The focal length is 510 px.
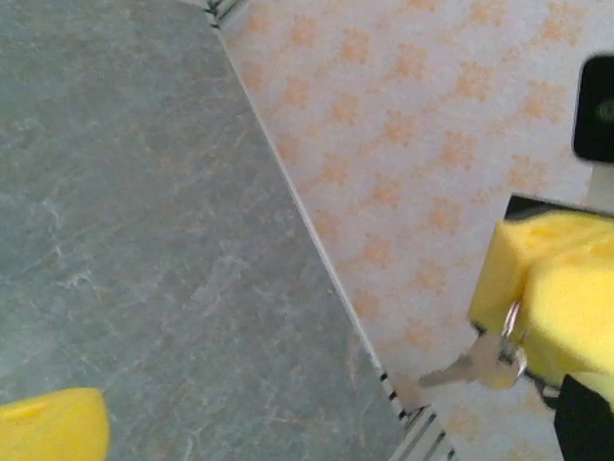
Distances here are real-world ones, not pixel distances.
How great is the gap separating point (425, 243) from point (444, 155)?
13.2 cm

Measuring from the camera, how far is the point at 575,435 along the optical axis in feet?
0.286

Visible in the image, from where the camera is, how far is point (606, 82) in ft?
0.587

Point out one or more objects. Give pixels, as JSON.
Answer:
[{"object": "key", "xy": [475, 368]}]

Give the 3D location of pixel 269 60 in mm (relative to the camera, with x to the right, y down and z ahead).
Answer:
(-62, -283, 839)

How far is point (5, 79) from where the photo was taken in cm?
48.0

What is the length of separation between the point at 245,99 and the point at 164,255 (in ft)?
1.081

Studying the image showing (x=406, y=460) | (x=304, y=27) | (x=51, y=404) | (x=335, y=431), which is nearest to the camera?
(x=51, y=404)

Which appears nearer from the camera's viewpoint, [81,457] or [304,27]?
[81,457]

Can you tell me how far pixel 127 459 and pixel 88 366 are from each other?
80 mm

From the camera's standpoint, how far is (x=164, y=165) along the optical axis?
23.07 inches

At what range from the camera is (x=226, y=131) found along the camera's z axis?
697mm

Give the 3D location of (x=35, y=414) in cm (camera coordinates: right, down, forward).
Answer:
(-4.2, 2.9, 8.1)

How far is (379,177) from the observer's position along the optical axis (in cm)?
76.7

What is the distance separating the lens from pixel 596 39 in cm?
58.1

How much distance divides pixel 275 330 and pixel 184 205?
0.586 ft

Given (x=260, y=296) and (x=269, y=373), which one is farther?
(x=260, y=296)

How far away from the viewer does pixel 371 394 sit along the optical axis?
687mm
